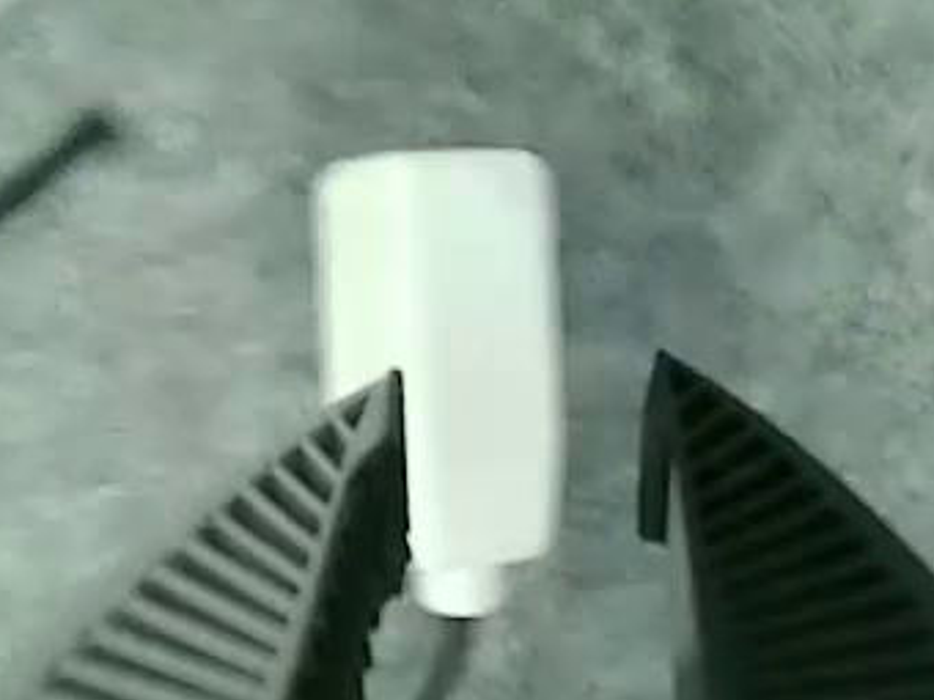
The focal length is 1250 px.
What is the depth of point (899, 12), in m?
0.160
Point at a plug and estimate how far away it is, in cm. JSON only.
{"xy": [468, 210], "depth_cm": 14.9}
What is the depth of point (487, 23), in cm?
16.0
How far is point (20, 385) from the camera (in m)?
0.160
